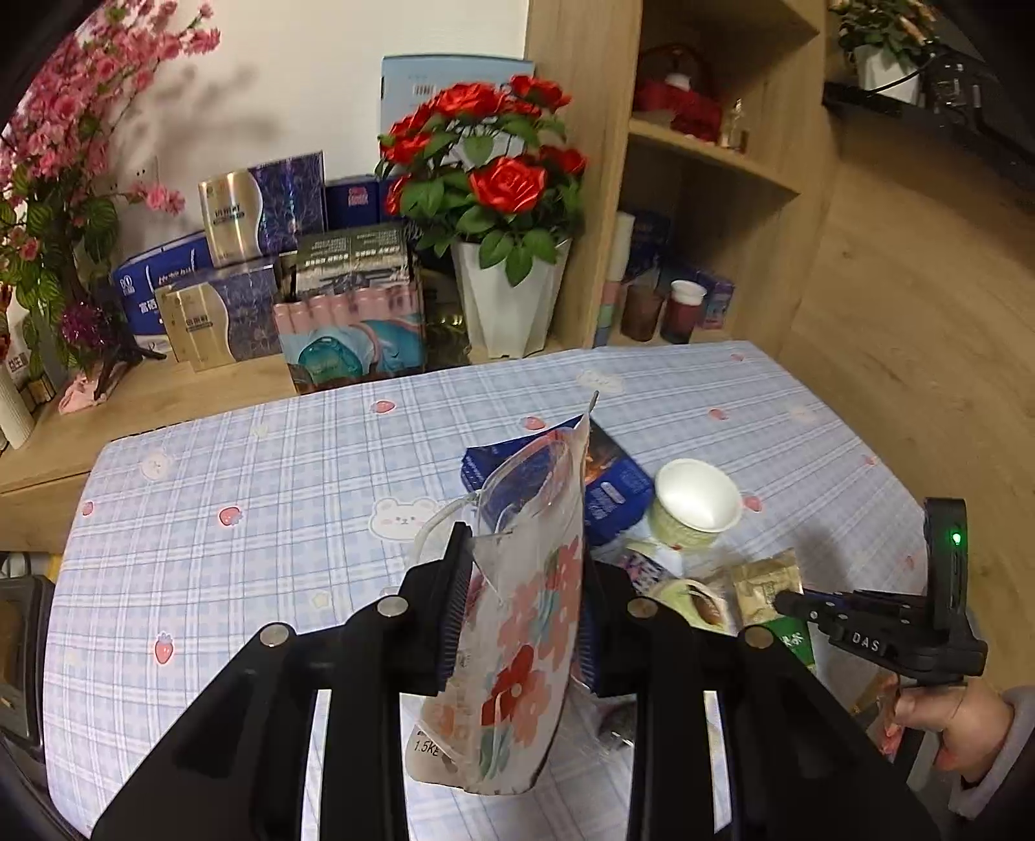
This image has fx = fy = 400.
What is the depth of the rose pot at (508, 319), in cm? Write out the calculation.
Actual size: about 13.9 cm
Edges: (462, 301), (555, 299)
Apparent size = sqrt((555 - 462)^2 + (301 - 299)^2) = 93 px
Distance from the camera = focal length * actual size / apparent size = 400 * 13.9 / 93 = 59.8 cm
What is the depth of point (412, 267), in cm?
50.5
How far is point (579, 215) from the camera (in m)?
0.511
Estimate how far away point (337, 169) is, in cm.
59.4
